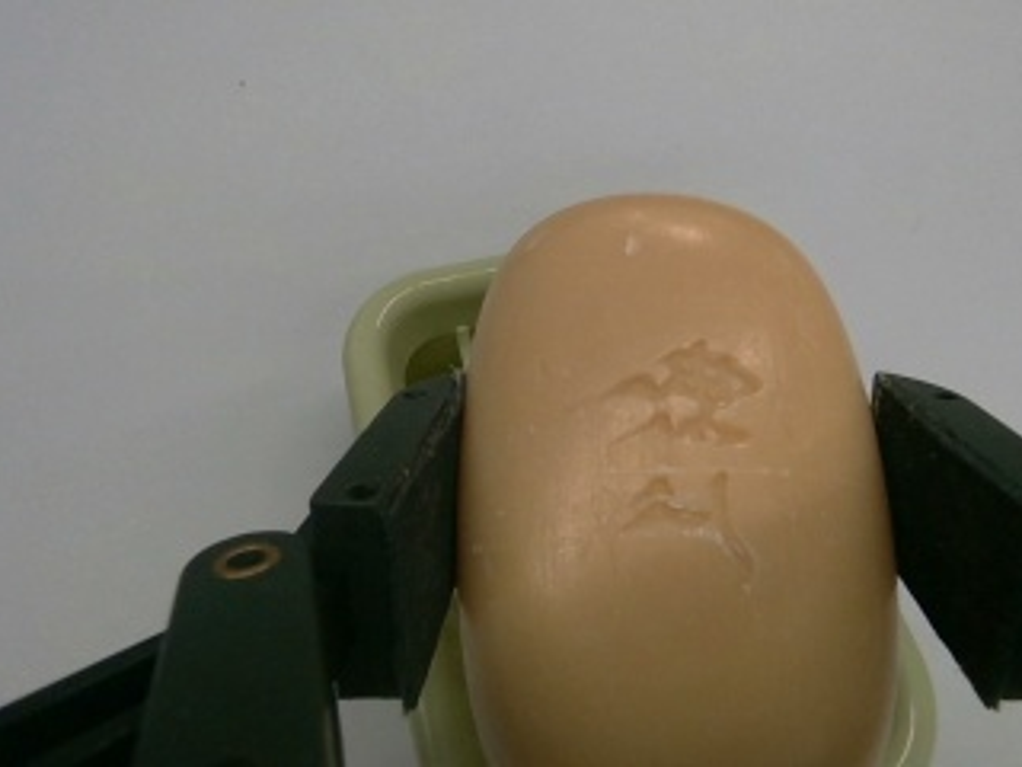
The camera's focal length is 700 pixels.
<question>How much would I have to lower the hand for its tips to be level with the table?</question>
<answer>2.1 inches</answer>
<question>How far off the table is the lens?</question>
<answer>6.1 inches</answer>
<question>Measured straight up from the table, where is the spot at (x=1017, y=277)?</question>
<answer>0.0 inches</answer>
